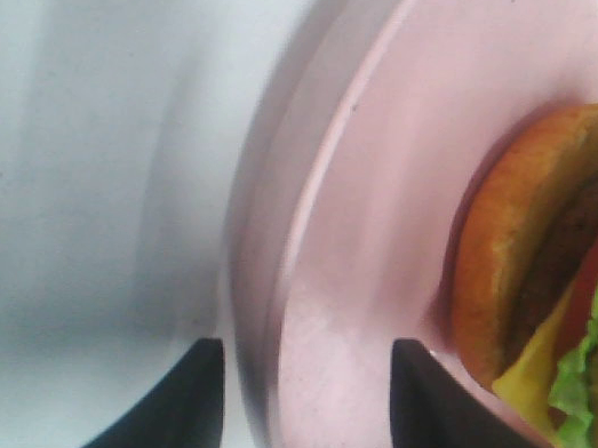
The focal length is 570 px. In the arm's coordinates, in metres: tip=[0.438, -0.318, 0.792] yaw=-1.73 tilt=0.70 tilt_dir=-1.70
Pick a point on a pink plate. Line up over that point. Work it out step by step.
Pink plate: pixel (401, 207)
Where the gripper would land: (252, 339)
Error right in the picture ≈ 0.054 m
Error up in the picture ≈ 0.022 m
Picture right, in the arm's axes = (cos(yaw), sin(yaw)) = (cos(-1.73), sin(-1.73)) = (-0.159, -0.987)
Picture up, in the arm's axes = (-sin(yaw), cos(yaw)) = (0.987, -0.159)
Move = error right × picture right + error up × picture up = 0.054 × (-0.159, -0.987) + 0.022 × (0.987, -0.159) = (0.013, -0.057) m
Goal = tip + move = (0.438, -0.318) + (0.013, -0.057) = (0.451, -0.375) m
Distance to move = √(0.013² + (-0.057)²) = 0.058 m
Lined up to begin with (within 0.02 m)? 0.058 ≥ 0.02, so no
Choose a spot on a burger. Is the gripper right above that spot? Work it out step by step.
Burger: pixel (567, 310)
Where the gripper would land: (252, 339)
Error right in the picture ≈ 0.069 m
Error up in the picture ≈ 0.002 m
Picture right, in the arm's axes = (cos(yaw), sin(yaw)) = (cos(-1.73), sin(-1.73)) = (-0.159, -0.987)
Picture up, in the arm's axes = (-sin(yaw), cos(yaw)) = (0.987, -0.159)
Move = error right × picture right + error up × picture up = 0.069 × (-0.159, -0.987) + 0.002 × (0.987, -0.159) = (-0.009, -0.068) m
Goal = tip + move = (0.438, -0.318) + (-0.009, -0.068) = (0.429, -0.386) m
Distance to move = √((-0.009)² + (-0.068)²) = 0.069 m
Lined up (within 0.02 m)? 0.069 ≥ 0.02, so no
